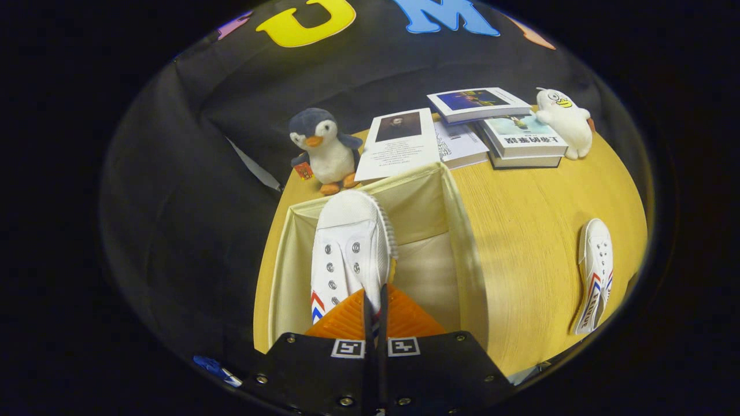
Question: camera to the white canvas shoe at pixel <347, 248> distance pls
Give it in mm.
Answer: The depth is 149 millimetres.

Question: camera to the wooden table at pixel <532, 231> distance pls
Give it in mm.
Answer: The depth is 238 millimetres.

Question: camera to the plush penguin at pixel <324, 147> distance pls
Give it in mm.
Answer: The depth is 370 millimetres.

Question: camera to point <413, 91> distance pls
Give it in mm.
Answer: The depth is 517 millimetres.

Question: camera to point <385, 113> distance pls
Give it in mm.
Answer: The depth is 609 millimetres.

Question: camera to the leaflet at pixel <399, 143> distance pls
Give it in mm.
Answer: The depth is 376 millimetres.

